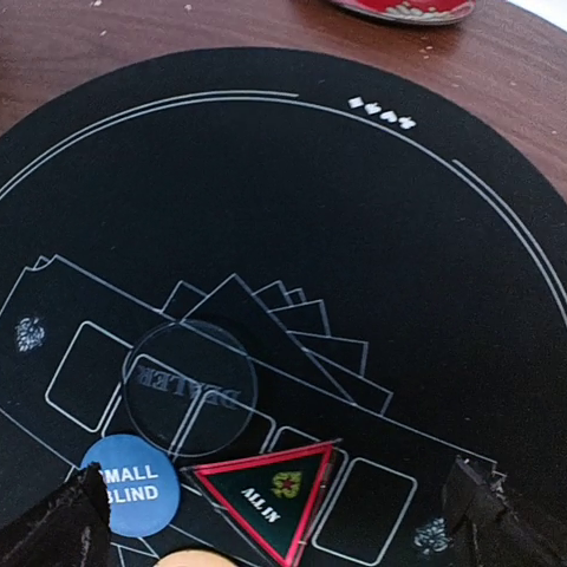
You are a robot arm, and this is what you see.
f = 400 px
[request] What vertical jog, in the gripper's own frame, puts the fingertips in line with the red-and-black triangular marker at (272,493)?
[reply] 2.3 inches down.
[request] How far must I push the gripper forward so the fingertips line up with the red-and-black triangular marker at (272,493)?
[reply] Roughly 1.7 inches.
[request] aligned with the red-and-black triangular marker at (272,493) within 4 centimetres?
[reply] No.
